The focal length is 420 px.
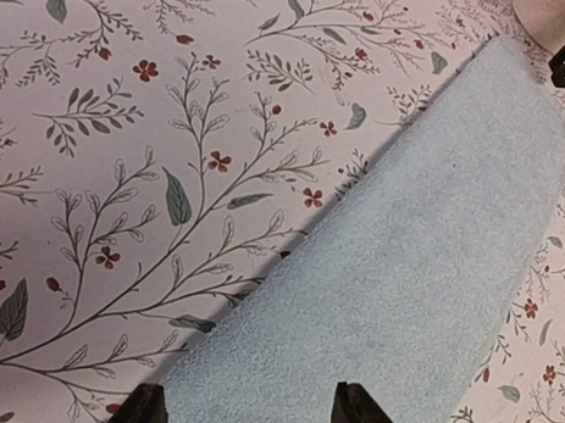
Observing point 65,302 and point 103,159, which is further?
point 103,159

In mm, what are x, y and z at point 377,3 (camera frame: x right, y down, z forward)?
(94, -197, 356)

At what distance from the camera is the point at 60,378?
177 mm

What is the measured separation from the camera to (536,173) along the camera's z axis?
360 millimetres

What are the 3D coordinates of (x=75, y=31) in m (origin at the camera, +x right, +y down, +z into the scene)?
(-0.139, -0.122, 0.239)

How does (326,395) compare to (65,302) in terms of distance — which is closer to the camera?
(65,302)

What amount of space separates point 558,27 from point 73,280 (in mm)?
589

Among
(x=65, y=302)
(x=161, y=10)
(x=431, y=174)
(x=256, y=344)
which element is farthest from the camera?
(x=431, y=174)

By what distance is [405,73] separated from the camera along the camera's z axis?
0.332 meters

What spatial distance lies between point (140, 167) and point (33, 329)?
4.28 inches

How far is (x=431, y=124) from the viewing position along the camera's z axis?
0.321 m

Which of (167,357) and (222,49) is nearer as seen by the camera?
(167,357)

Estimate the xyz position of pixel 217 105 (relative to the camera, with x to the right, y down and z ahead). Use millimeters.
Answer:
(-41, -68, 258)

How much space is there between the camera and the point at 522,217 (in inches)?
13.01

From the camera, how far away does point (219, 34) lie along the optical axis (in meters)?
0.278

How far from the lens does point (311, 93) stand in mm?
288

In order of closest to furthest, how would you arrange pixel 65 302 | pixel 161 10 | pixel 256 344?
pixel 65 302
pixel 256 344
pixel 161 10

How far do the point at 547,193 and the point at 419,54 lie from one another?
0.612 ft

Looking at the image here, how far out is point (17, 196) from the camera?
19.6 centimetres

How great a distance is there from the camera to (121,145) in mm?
227

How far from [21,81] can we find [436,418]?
1.132 feet

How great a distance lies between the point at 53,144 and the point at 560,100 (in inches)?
21.44

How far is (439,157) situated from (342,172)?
94 mm
